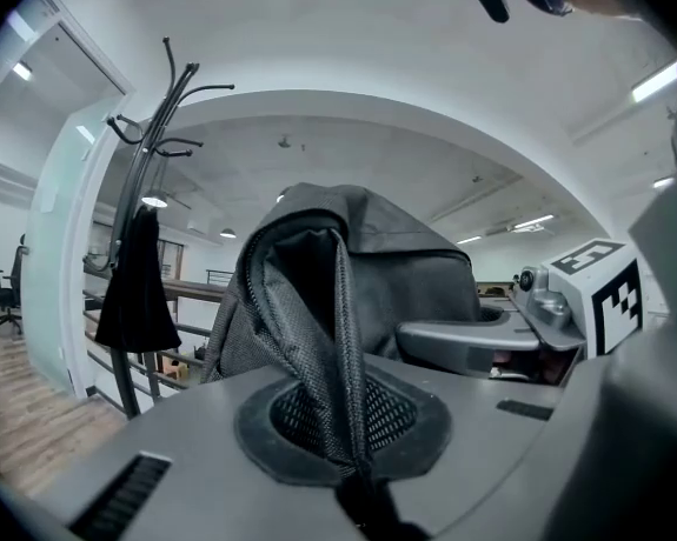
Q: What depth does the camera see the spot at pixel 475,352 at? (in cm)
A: 8.6 cm
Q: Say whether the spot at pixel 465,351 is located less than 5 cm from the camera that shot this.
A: no
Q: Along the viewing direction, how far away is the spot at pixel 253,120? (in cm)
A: 201.5 cm
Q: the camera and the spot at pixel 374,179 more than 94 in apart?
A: yes
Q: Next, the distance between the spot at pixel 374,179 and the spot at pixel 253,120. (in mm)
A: 2662 mm
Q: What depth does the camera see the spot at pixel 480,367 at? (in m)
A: 0.085 m
